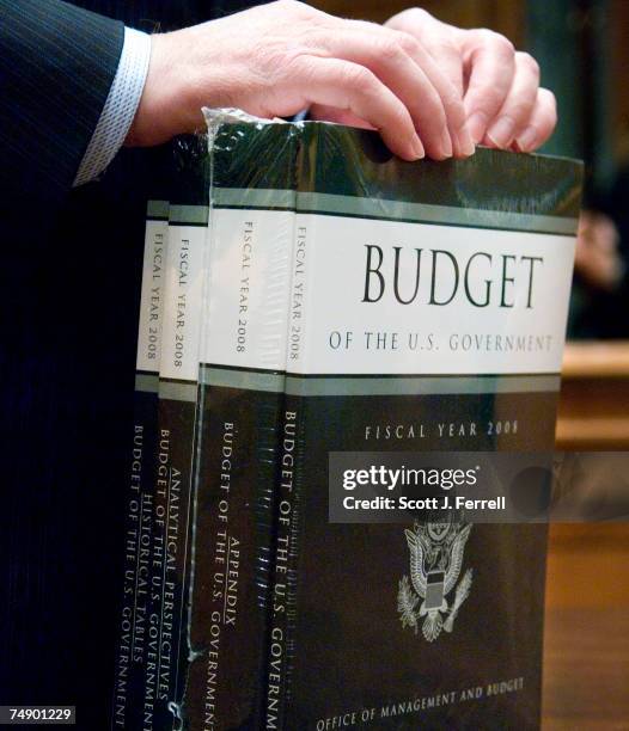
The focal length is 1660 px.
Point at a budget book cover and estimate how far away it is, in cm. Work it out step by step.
Position in the image: (414, 381)
Edge pixels: (395, 725), (433, 166)
Size in pixels = sqrt((433 - 395)^2 + (725 - 166)^2) = 560 px
Real size ≈ 25.4 cm
Distance from the camera = focal length * real size / size in pixels = 1660 * 25.4 / 560 = 75.3 cm
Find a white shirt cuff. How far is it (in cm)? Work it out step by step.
Position in the image: (117, 106)
Edge pixels: (87, 182), (145, 34)
Size in pixels = sqrt((145 - 87)^2 + (182 - 34)^2) = 159 px
Real size ≈ 7.0 cm
Distance from the camera = focal length * real size / size in pixels = 1660 * 7.0 / 159 = 73.1 cm
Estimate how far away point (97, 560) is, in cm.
79.9
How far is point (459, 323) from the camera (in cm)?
76.9
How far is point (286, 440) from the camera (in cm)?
70.1
